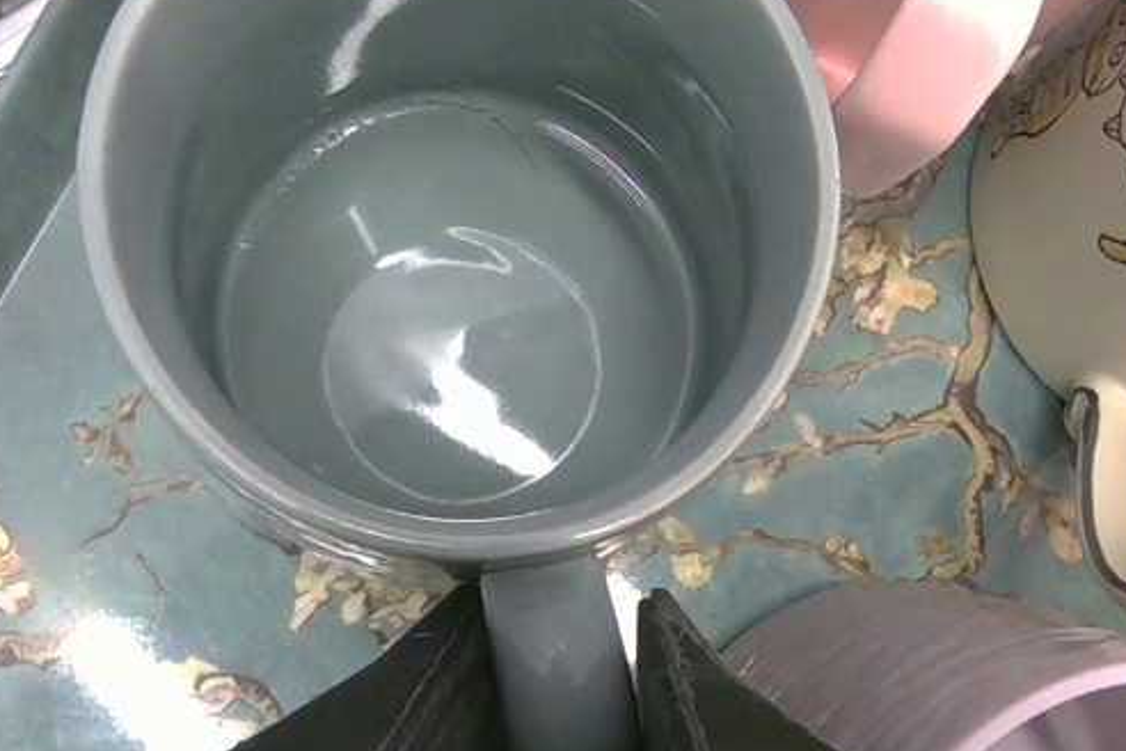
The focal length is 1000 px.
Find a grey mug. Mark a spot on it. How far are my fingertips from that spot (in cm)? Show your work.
Where the fingertips would meet: at (569, 602), depth ≈ 14.9 cm
Grey mug: at (456, 154), depth ≈ 15.3 cm
Forward = object depth - fingertip depth = 15.3 - 14.9 = 0.4 cm
Right of the fingertips ≈ -1.8 cm
Down from the fingertips ≈ -6.8 cm
Straight-line distance = sqrt(forward^2 + right^2 + down^2) = sqrt(0.4^2 + (-1.8)^2 + (-6.8)^2) = 7.0 cm
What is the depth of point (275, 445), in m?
0.144
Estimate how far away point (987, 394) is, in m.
0.218
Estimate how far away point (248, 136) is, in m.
0.138
